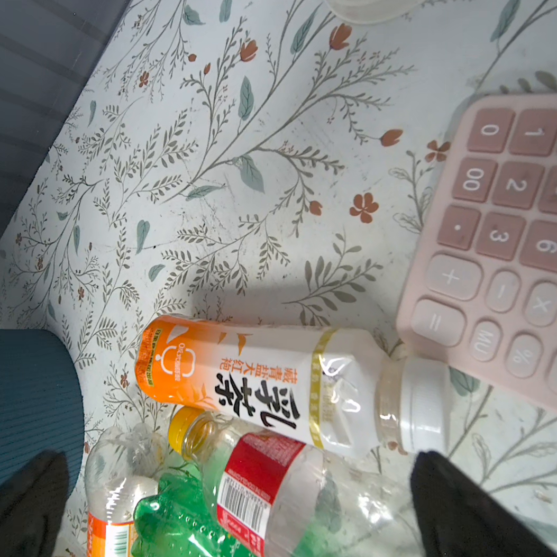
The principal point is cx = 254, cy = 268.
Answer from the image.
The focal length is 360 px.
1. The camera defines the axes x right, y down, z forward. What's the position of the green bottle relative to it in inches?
(-1.4, 6.9, 9.2)
